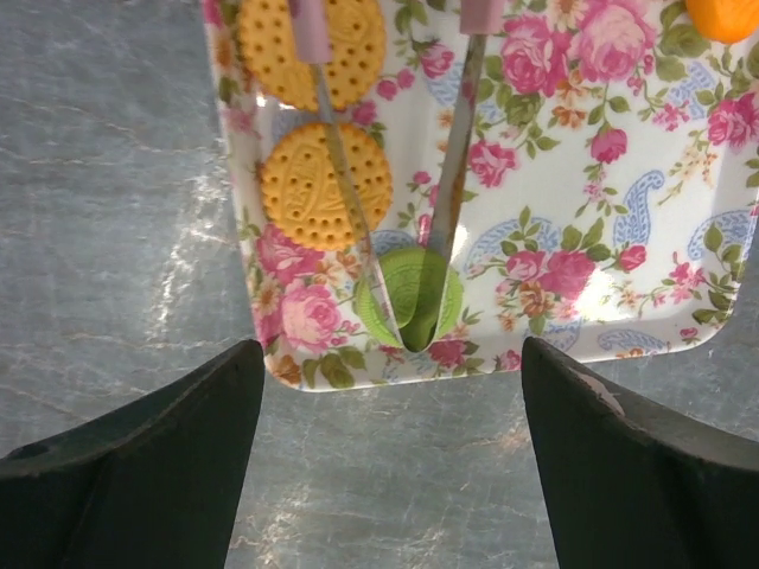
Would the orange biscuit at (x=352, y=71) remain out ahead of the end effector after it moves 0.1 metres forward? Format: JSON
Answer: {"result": false}
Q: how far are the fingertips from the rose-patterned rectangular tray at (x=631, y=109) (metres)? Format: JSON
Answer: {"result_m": 0.141}
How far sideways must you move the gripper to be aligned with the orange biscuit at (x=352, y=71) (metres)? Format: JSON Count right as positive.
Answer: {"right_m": -0.012}
